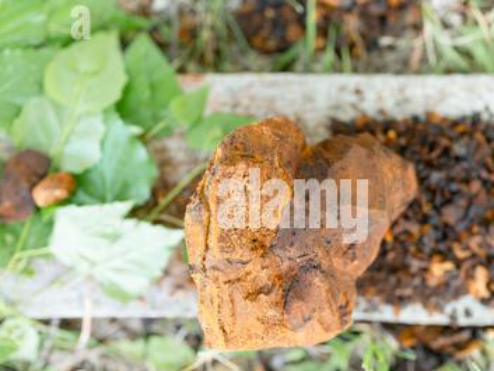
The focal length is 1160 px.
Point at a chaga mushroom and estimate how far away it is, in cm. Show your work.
Pixel: (272, 238)
Opposite edges: (207, 345), (364, 135)
Apparent size = sqrt((364 - 207)^2 + (345 - 135)^2) = 262 px
Real size ≈ 11.9 cm
Distance from the camera = focal length * real size / apparent size = 1160 * 11.9 / 262 = 52.7 cm
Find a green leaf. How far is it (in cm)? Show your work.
Pixel: (112, 247)
Opposite edges: (53, 227), (165, 265)
Apparent size = sqrt((165 - 53)^2 + (265 - 227)^2) = 118 px
Real size ≈ 6.3 cm
Distance from the camera = focal length * real size / apparent size = 1160 * 6.3 / 118 = 61.9 cm
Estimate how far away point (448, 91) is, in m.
0.666
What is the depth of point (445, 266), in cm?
63.7
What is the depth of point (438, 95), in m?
0.665
